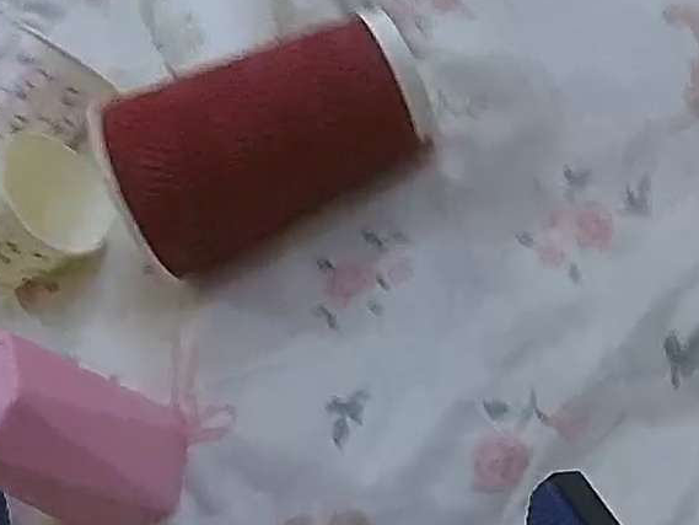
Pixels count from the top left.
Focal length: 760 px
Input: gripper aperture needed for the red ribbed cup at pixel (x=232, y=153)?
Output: 7.0 centimeters
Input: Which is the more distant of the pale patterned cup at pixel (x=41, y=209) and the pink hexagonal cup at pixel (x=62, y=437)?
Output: The pale patterned cup
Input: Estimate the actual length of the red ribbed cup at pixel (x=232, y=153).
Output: 12.7 centimeters
